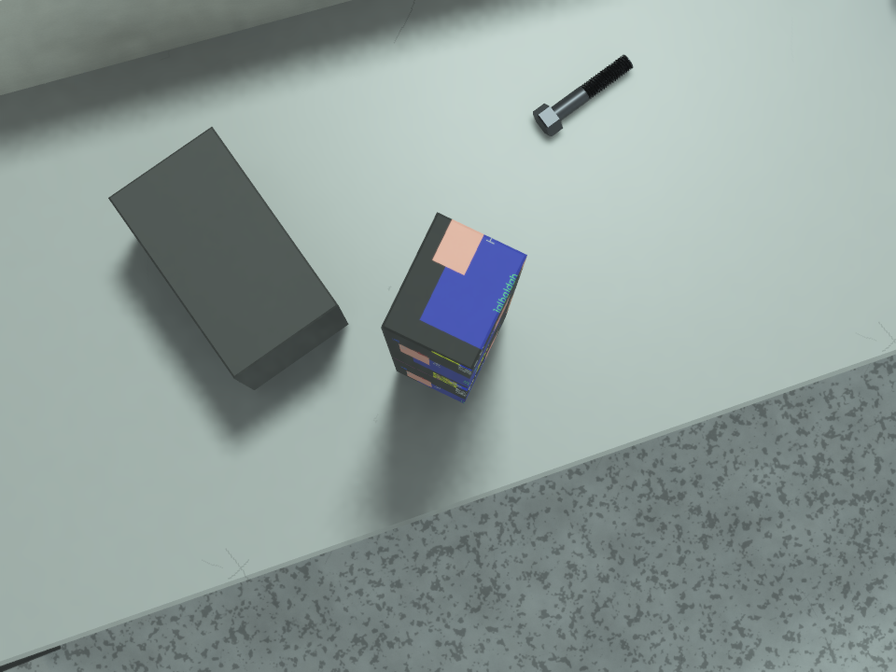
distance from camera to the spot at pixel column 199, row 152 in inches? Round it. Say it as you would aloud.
twenty-seven inches

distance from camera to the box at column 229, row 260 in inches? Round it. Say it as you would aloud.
twenty-seven inches

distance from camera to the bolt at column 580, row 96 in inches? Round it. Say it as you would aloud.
thirty inches

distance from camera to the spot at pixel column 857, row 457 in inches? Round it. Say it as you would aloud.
sixty-four inches

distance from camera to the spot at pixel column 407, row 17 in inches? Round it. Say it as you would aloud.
thirty-one inches

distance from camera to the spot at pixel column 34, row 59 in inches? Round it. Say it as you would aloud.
twenty-nine inches

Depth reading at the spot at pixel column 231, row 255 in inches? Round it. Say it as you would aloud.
twenty-seven inches

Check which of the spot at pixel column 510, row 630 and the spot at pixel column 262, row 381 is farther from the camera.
the spot at pixel column 510, row 630

